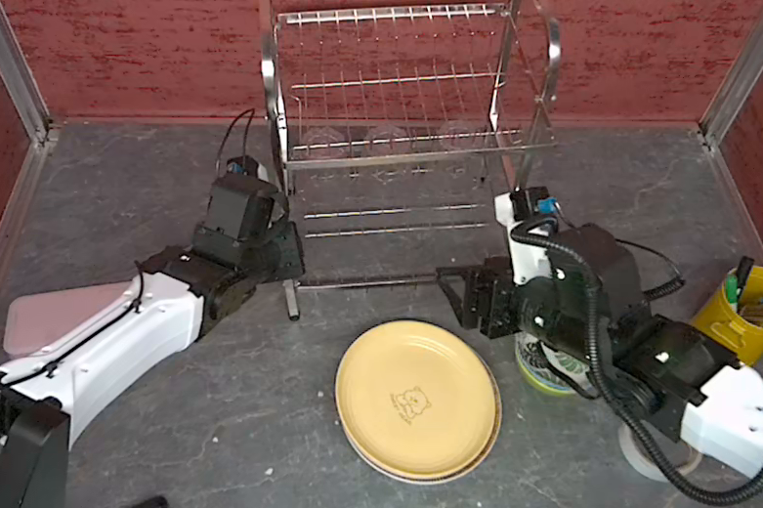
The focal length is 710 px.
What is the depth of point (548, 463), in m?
0.872
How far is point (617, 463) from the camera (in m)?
0.868
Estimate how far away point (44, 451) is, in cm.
43.3
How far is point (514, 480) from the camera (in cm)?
86.2
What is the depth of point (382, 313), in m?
1.007
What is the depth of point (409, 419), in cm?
87.1
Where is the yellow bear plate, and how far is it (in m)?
(415, 402), 0.886 m
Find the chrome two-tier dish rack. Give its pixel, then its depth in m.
(395, 168), 1.044 m
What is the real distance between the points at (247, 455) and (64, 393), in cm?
45.1
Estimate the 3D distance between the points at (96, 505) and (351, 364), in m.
0.343
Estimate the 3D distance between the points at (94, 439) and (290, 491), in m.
0.258
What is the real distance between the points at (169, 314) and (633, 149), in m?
0.907
